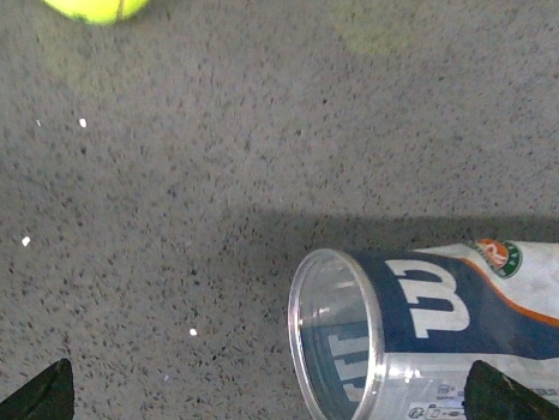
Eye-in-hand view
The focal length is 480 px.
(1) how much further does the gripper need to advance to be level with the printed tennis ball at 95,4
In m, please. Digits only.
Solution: 0.163
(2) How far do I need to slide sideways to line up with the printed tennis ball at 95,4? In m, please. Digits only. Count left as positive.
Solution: 0.064
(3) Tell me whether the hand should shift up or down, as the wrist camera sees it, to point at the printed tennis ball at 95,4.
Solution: up
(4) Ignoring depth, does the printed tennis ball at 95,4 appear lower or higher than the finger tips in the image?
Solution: higher
